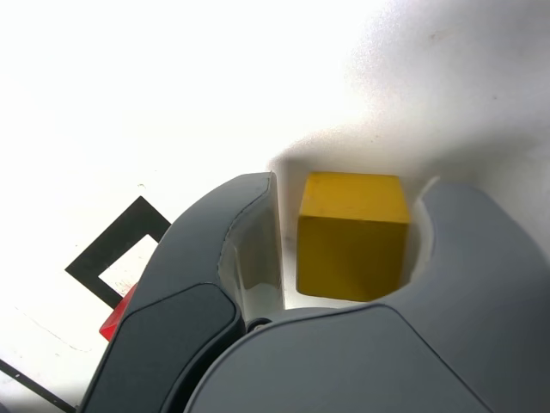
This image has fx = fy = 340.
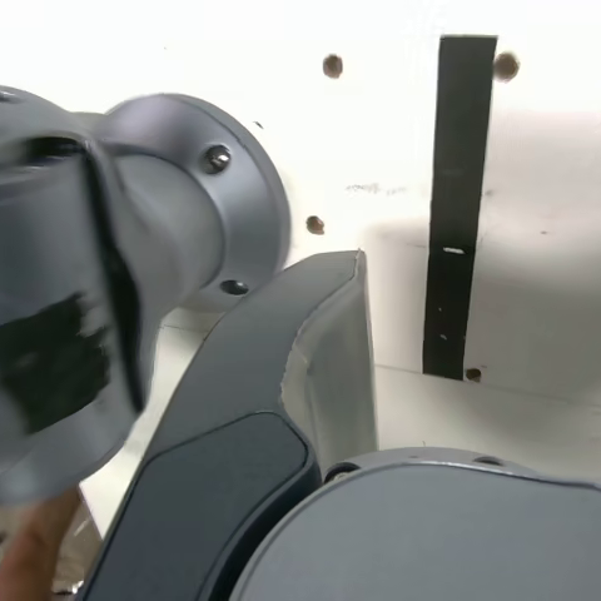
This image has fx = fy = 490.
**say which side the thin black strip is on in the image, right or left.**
Right

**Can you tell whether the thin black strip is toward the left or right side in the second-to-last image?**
Left

